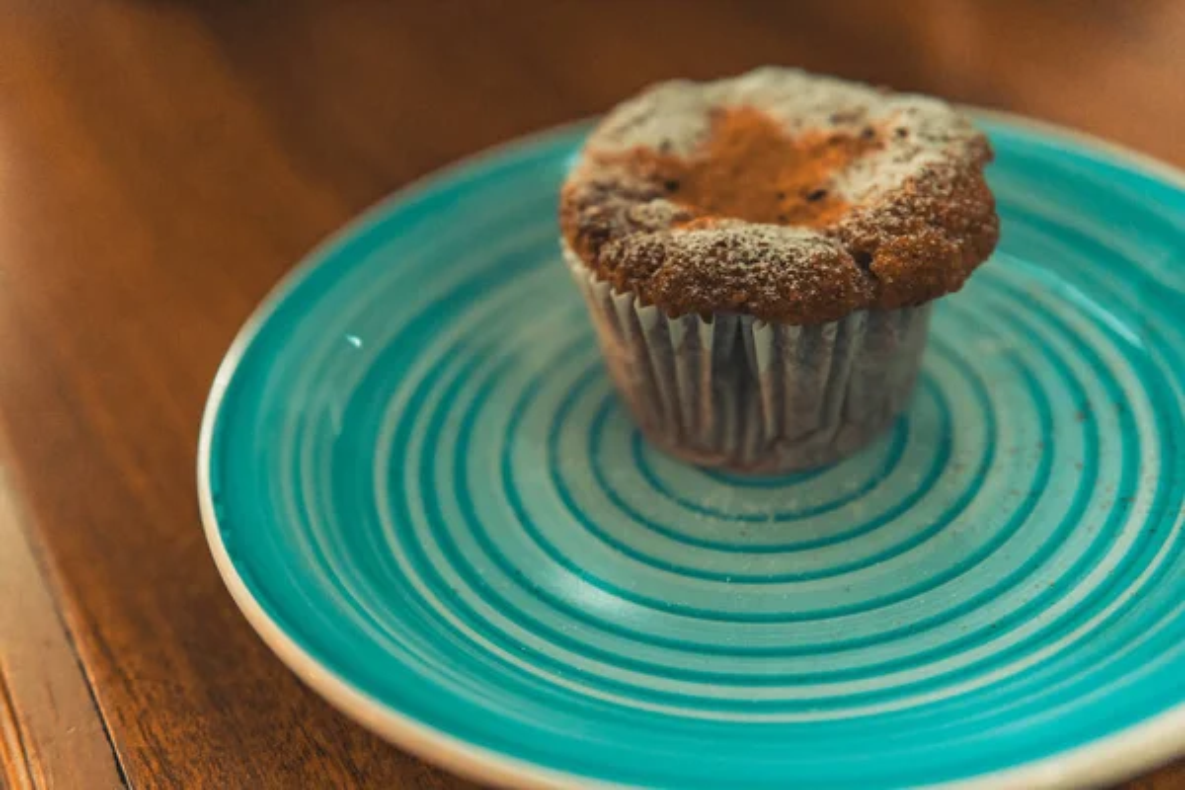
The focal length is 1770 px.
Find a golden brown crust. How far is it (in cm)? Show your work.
Location: (771, 200)
Edges: (561, 200), (992, 200)
Size in the image = 992 − 561 = 431 px
True size ≈ 7.3 cm
Distance from the camera = focal length × true size ÷ size in the image = 1770 × 7.3 ÷ 431 = 30.0 cm
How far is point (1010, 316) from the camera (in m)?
0.330
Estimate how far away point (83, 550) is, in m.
0.309
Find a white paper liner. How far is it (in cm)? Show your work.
Location: (755, 380)
Edges: (605, 356), (909, 395)
Size in the image = √((909 − 605)² + (395 − 356)²) = 306 px
True size ≈ 5.3 cm
Distance from the camera = focal length × true size ÷ size in the image = 1770 × 5.3 ÷ 306 = 30.7 cm
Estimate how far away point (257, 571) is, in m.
0.274
